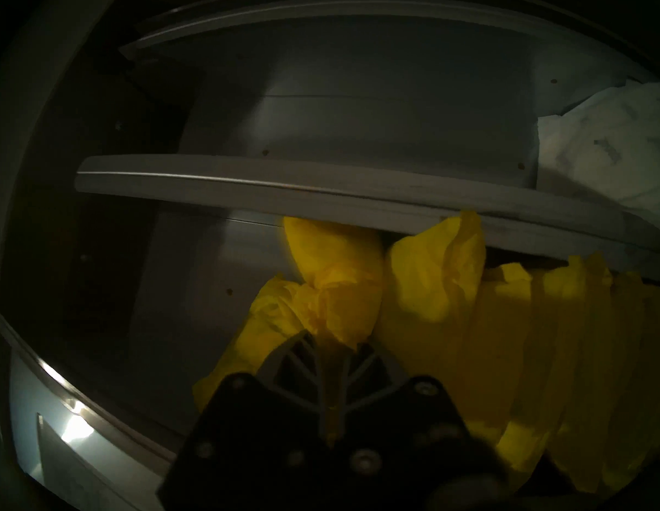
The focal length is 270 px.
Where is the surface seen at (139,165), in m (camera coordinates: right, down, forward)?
(-0.105, -0.050, 0.134)

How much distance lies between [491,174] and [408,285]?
0.455ft

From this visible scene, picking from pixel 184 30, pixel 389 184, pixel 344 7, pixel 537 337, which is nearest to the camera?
pixel 537 337

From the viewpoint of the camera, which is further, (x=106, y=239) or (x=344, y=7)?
(x=106, y=239)

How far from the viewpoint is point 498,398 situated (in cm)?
7.9

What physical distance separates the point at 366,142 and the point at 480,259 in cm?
14.6

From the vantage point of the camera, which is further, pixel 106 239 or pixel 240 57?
pixel 106 239

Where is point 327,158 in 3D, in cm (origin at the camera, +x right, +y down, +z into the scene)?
(-0.2, -7.5, 20.3)

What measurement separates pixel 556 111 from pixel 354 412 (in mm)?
230

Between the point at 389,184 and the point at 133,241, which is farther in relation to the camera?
the point at 133,241

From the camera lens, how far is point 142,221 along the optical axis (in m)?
0.23

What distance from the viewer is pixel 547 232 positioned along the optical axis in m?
0.09

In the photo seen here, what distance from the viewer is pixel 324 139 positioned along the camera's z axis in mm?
206

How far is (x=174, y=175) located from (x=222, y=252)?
0.09m

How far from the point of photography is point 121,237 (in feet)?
0.75

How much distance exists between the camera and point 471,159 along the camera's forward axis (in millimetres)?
181

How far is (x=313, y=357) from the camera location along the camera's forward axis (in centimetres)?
9.9

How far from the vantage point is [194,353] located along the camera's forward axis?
198 mm

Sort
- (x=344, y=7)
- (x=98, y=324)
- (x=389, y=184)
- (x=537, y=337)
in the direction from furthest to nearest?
(x=98, y=324)
(x=344, y=7)
(x=389, y=184)
(x=537, y=337)

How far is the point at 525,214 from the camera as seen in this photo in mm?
91

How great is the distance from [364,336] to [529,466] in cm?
7.7

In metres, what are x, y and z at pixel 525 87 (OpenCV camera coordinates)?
(0.129, -0.112, 0.148)

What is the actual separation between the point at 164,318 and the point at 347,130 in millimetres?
215
